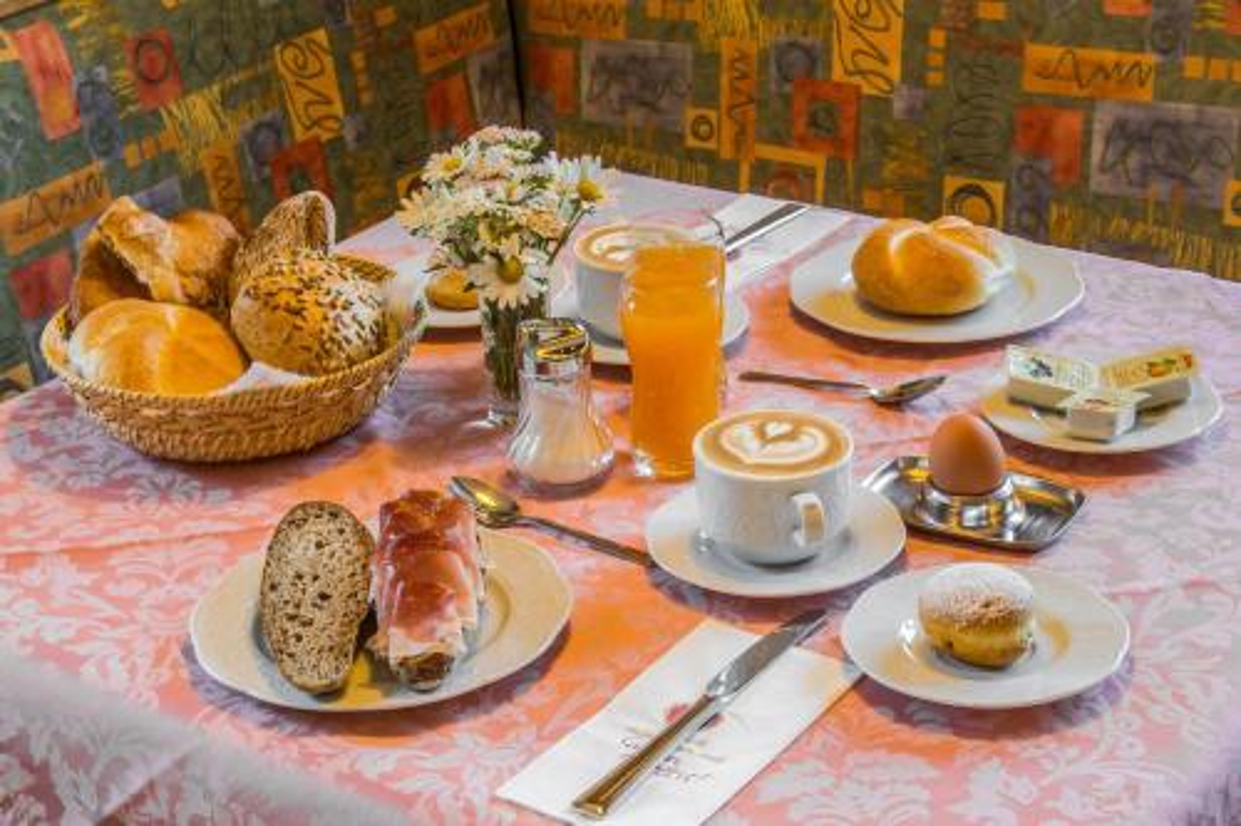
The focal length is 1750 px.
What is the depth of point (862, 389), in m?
1.470
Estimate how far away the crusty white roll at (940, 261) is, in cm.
157.4
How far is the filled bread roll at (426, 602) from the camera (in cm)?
112.1
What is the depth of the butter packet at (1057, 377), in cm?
142.6
